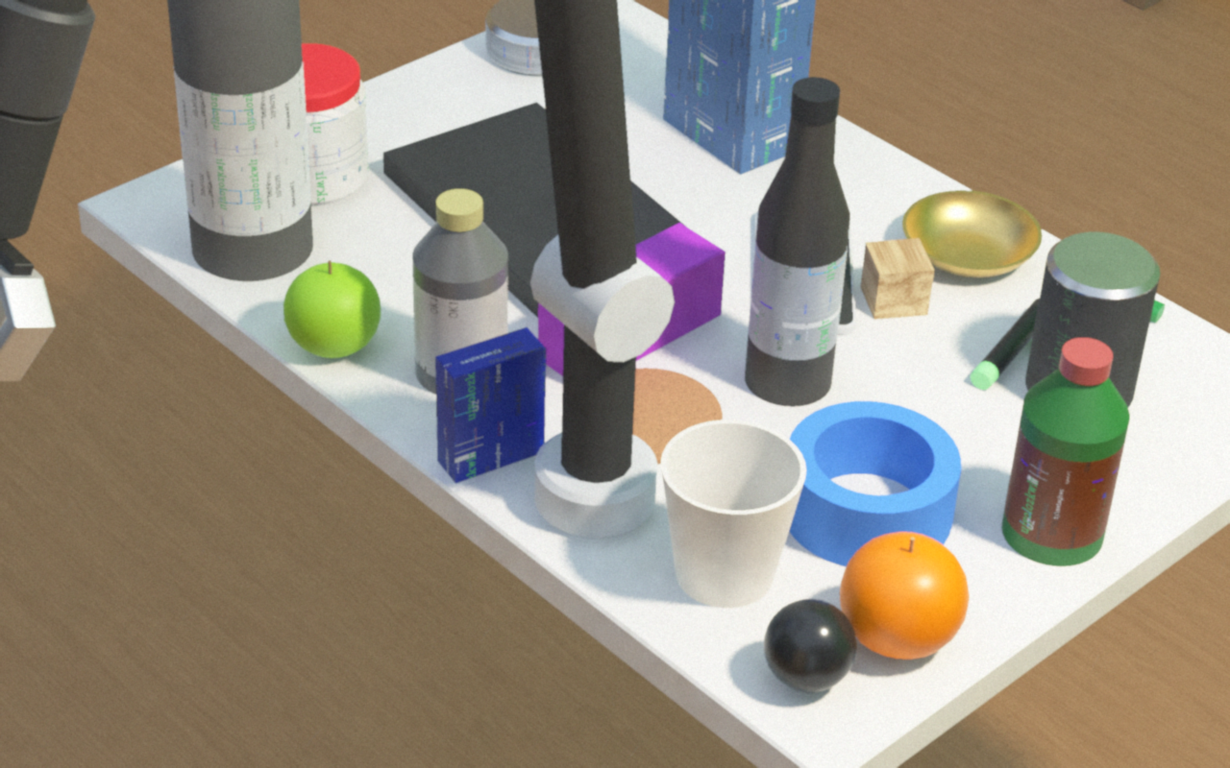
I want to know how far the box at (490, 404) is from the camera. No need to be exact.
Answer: Approximately 1.5 meters.
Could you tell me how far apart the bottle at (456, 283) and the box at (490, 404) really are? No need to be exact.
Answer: Just about 0.1 meters.
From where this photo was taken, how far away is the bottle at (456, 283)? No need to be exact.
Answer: Estimated at 1.5 meters.
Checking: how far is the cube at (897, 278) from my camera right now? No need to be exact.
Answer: 1.7 meters.
